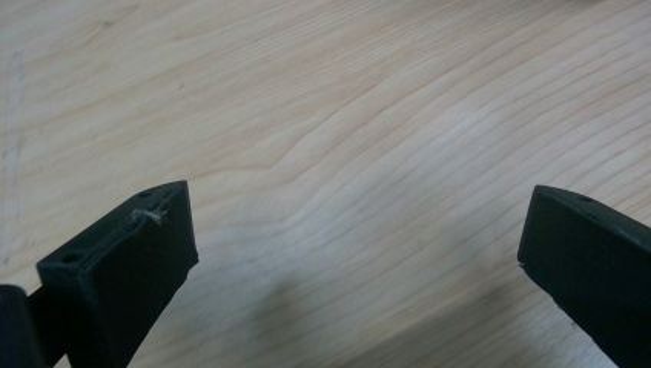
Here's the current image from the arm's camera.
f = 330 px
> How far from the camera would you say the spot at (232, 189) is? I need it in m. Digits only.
0.138
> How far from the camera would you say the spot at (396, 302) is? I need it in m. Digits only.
0.107
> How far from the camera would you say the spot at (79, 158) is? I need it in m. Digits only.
0.162
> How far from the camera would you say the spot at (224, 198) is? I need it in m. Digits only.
0.136
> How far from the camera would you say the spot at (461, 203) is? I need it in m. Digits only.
0.118
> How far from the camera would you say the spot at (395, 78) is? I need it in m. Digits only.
0.149
